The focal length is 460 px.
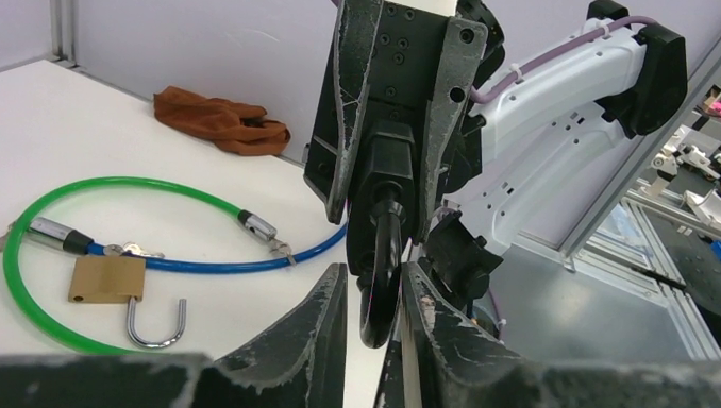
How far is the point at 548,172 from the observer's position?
49.7 centimetres

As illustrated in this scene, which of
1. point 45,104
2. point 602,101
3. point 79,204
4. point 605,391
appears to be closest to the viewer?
point 605,391

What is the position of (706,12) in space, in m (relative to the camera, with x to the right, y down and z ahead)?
(0.487, -0.270, 0.623)

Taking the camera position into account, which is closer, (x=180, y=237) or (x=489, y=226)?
(x=489, y=226)

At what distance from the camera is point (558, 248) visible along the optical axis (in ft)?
2.845

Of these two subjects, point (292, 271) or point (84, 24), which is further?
point (84, 24)

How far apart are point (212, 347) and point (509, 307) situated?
0.435 m

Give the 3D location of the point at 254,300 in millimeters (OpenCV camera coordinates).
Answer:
(-125, 114, 548)

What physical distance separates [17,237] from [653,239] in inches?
47.64

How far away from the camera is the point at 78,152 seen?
0.653m

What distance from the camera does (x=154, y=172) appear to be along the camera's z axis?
67.3 cm

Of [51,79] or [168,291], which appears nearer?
[168,291]

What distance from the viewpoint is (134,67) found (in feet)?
2.896

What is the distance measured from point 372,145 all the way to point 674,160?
130.7 cm

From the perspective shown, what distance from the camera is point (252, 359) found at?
0.074 m

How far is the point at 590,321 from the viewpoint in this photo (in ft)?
2.391

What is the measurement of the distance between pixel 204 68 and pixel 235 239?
1.294 feet

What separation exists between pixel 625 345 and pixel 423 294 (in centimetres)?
75.4

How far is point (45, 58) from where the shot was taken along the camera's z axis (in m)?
0.859

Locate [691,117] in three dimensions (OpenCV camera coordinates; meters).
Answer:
(0.599, -0.157, 0.800)

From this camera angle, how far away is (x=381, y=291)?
0.142 metres

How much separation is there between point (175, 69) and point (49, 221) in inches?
17.28

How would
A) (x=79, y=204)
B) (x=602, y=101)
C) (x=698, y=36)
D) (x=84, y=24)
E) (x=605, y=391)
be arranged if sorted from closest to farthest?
1. (x=605, y=391)
2. (x=602, y=101)
3. (x=79, y=204)
4. (x=698, y=36)
5. (x=84, y=24)
